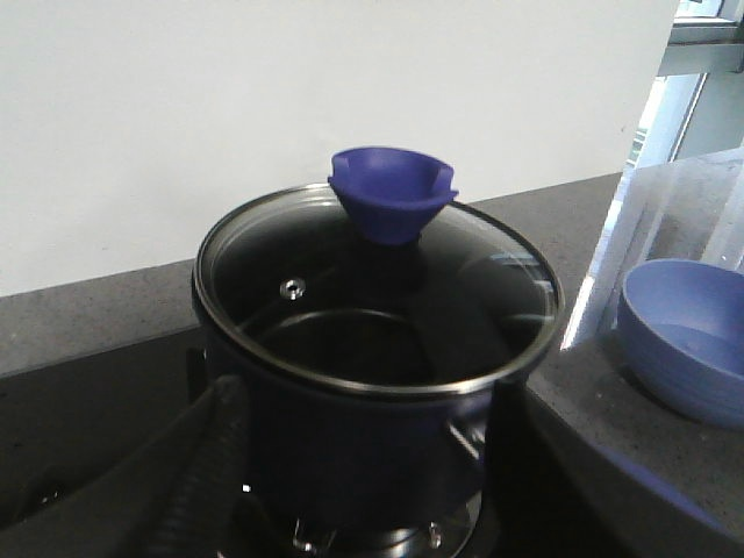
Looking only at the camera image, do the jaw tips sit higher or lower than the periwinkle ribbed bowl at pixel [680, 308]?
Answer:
lower
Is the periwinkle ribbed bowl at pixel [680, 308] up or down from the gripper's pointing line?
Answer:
down
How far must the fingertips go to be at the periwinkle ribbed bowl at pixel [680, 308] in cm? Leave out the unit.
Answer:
42.9
